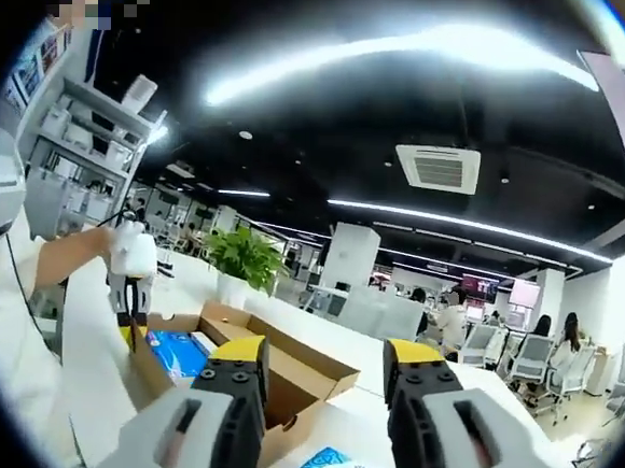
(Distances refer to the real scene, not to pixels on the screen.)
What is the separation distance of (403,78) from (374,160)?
4.693ft

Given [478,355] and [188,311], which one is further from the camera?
[478,355]

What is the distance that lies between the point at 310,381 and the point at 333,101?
8.164 ft

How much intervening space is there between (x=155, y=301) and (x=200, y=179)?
4995 mm

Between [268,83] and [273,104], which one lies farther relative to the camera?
[273,104]

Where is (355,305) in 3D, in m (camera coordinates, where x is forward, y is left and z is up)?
(1.270, -0.248, -0.416)

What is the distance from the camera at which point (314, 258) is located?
17.091 feet

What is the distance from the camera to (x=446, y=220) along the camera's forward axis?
3508mm

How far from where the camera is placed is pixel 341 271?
198.53 inches

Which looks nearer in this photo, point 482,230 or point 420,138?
point 420,138

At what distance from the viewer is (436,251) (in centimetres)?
423.3

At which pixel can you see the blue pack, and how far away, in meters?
(177, 355), 0.263 meters

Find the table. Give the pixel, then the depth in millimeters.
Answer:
(363, 431), 273 millimeters

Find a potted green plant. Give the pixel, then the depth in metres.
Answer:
[241,257], 0.843 metres

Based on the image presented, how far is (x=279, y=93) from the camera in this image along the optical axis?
2.221 m

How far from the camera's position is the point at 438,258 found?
4.185 meters

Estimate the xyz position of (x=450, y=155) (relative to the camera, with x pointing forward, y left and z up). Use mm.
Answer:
(1968, -1446, 840)

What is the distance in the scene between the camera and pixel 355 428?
0.923 feet

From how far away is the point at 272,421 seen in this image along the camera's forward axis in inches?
9.81

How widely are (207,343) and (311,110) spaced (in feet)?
8.612
